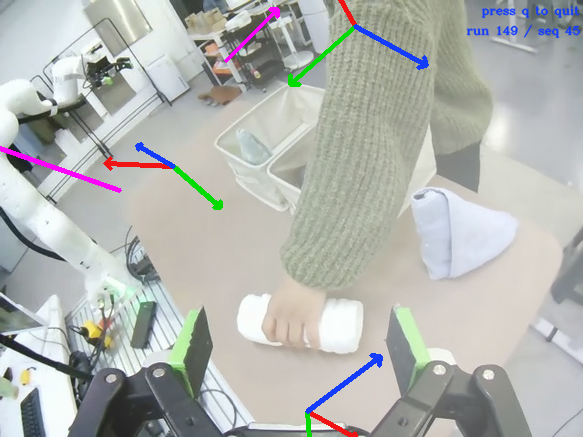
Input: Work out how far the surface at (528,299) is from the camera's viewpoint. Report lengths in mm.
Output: Approximately 441 mm
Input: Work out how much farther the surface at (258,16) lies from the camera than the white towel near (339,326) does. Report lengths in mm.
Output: Approximately 2316 mm
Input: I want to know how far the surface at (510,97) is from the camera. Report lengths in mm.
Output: Approximately 1907 mm
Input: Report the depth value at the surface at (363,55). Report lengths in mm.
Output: Approximately 328 mm
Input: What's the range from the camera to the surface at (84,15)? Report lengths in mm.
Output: Approximately 2872 mm
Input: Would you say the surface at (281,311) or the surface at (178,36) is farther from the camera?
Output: The surface at (178,36)
